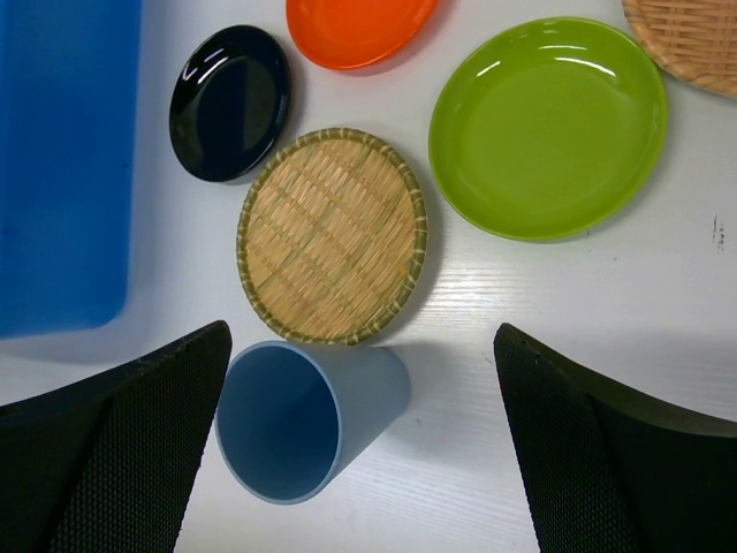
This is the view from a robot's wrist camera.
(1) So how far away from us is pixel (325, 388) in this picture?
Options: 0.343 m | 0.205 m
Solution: 0.343 m
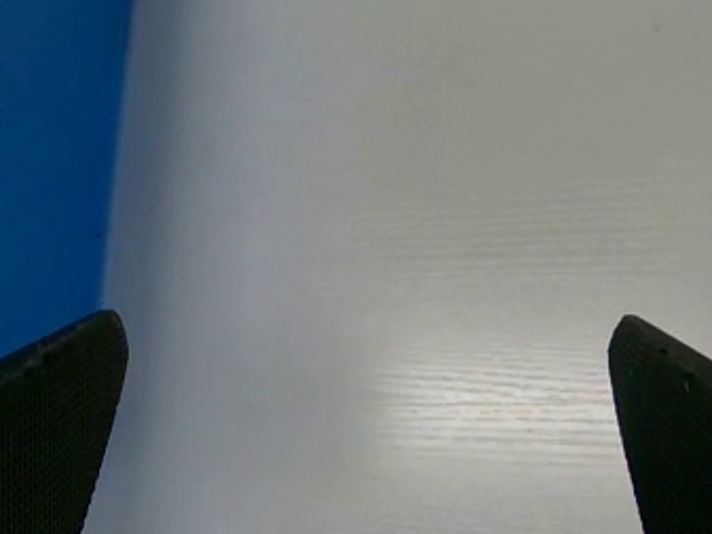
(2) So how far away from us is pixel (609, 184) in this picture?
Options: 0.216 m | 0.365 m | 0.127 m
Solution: 0.365 m
